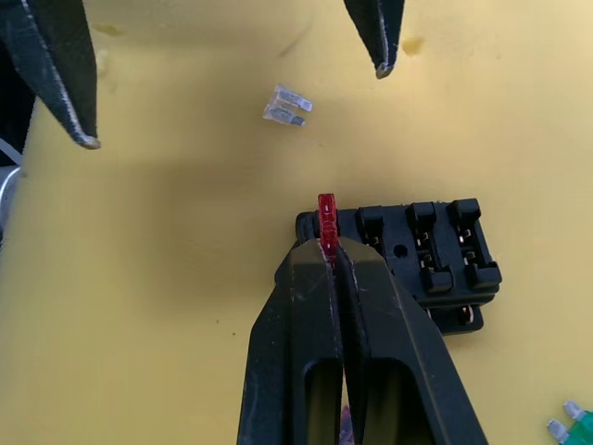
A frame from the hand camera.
> How far into the scene is the spot at (274, 69), counting from the camera? (in centimeters)
17.2 cm
> please estimate depth for the spot at (89, 59)
(in centimeters)
10.3 cm
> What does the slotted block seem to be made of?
Hard plastic
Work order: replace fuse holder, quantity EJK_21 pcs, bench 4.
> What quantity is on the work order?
The quantity on the work order is EJK_21 pcs.
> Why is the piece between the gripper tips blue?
The piece between the gripper tips is red, not blue.
> what is distance of the red fuse near (326, 216) to the camera
(in centimeters)
11.3 cm
> how far is the red fuse near (326, 216) from the spot at (274, 69) in real life
(in centimeters)
9.4 cm
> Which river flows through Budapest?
The Danube
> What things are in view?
Dark gripper jaws, a small red piece, a black slotted block, a clear two-pronged piece, a green piece and a bit of something purple are in view on a yellow surface.
